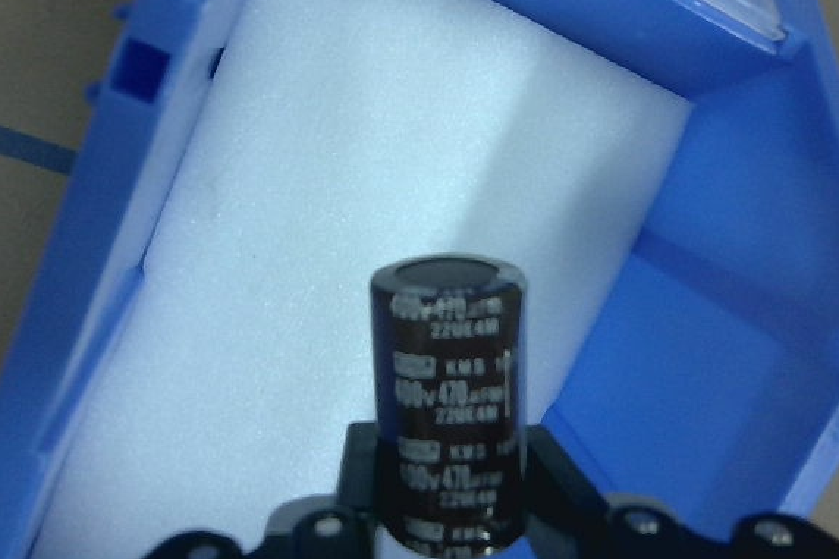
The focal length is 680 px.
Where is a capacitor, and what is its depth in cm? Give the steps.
Pixel: (446, 310)
Endpoints: (377, 407), (519, 407)
Size in the image = 519 - 377 = 142 px
Real size ≈ 2.9 cm
Distance from the camera = focal length * real size / size in the image = 680 * 2.9 / 142 = 13.9 cm
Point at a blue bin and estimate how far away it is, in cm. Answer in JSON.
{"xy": [713, 398], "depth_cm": 23.8}
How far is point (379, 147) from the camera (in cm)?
27.0
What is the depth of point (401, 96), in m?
0.267
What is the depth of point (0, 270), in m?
0.268
